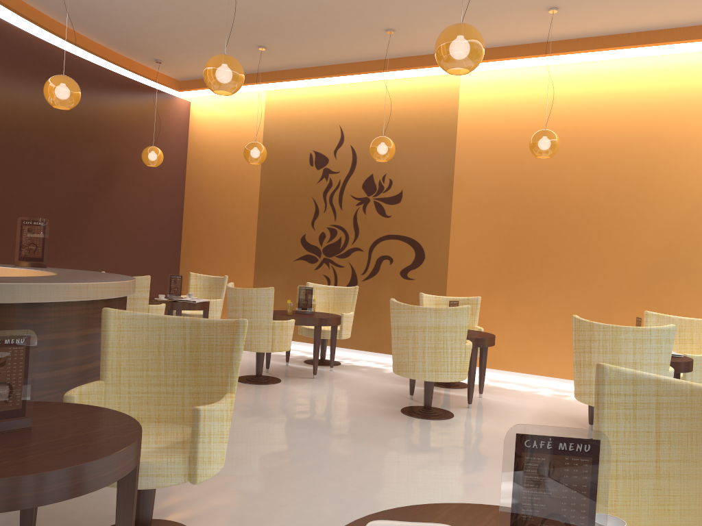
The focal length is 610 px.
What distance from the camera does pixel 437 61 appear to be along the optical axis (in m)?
3.65

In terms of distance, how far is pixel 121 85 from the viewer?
8.76 metres

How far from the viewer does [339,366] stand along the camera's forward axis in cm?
763

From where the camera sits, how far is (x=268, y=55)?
8.09 metres

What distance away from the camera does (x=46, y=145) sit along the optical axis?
761 cm

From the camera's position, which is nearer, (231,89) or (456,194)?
(231,89)

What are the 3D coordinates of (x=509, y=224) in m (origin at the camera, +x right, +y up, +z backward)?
(1.97, 0.48, -7.57)

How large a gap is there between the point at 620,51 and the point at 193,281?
6355 millimetres

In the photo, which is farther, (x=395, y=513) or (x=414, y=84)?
(x=414, y=84)

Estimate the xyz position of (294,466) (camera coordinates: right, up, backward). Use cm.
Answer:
(-36, -129, -386)

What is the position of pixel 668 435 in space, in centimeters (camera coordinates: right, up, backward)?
(106, -58, -204)

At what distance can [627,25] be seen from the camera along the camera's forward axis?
21.0ft

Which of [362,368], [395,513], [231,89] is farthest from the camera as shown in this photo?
[362,368]

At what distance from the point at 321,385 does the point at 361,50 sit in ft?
13.8

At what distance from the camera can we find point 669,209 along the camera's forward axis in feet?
22.2

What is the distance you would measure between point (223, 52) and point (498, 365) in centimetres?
543

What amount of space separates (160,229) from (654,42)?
723 cm

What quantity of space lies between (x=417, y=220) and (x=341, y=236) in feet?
3.88

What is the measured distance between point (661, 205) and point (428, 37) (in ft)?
10.7

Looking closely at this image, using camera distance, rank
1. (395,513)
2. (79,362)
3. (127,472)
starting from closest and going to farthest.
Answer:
1. (395,513)
2. (127,472)
3. (79,362)

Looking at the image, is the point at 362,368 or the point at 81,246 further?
the point at 81,246

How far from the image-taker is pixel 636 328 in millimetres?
4377

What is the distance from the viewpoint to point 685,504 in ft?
6.49
